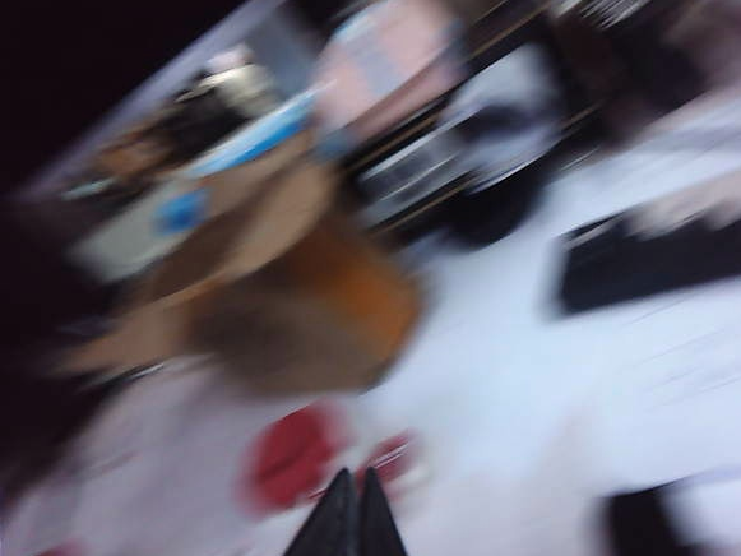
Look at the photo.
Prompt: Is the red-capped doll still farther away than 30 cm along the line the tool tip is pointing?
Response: No.

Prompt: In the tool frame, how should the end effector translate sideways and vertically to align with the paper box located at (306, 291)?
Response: Move the gripper 6.8 cm left and 14.2 cm down.

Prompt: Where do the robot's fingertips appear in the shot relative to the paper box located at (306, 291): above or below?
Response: In the shot, the robot's fingertips are below the paper box located at (306, 291).

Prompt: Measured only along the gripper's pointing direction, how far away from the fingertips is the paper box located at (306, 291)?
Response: 24.9 cm along the approach axis.

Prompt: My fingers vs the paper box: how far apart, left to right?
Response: 6.8 cm left, approximately.

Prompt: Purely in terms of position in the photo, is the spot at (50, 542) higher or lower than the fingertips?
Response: In the photo, the spot at (50, 542) appears lower than the fingertips.

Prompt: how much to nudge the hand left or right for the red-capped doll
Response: For the red-capped doll: 5.5 cm left.

